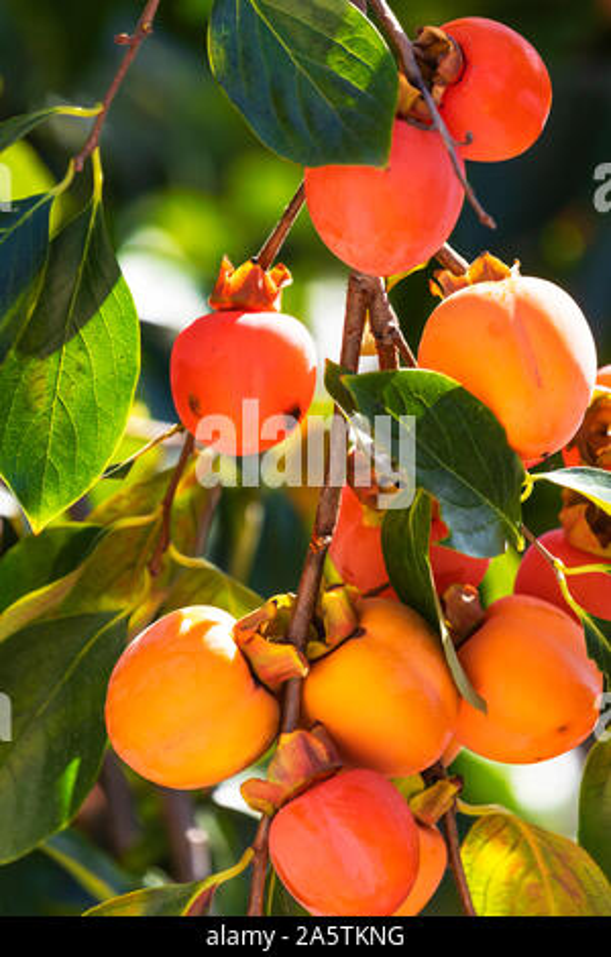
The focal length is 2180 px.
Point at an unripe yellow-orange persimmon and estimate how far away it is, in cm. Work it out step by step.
Position in the image: (188, 701)
Endpoints: (176, 611), (200, 786)
Size in pixels = √((200 - 176)² + (786 - 611)²) = 177 px
Real size ≈ 6.6 cm
Distance = focal length × real size / size in pixels = 2180 × 6.6 / 177 = 81.3 cm
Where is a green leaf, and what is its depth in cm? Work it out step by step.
Position in the image: (420, 579)
Endpoints: (396, 510), (479, 709)
Size in pixels = √((479 - 396)² + (709 - 510)²) = 216 px
Real size ≈ 8.3 cm
Distance = focal length × real size / size in pixels = 2180 × 8.3 / 216 = 83.8 cm
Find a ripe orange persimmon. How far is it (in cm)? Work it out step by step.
Position in the image: (518, 357)
Endpoints: (457, 292), (579, 422)
Size in pixels = √((579 - 457)² + (422 - 292)²) = 178 px
Real size ≈ 6.5 cm
Distance = focal length × real size / size in pixels = 2180 × 6.5 / 178 = 79.6 cm
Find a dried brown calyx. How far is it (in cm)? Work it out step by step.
Position in the image: (473, 275)
Endpoints: (430, 288), (518, 263)
Size in pixels = √((518 - 430)² + (288 - 263)²) = 91 px
Real size ≈ 3.5 cm
Distance = focal length × real size / size in pixels = 2180 × 3.5 / 91 = 83.8 cm
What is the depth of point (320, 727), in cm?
80.9
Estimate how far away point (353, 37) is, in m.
0.792
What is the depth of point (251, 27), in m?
0.818
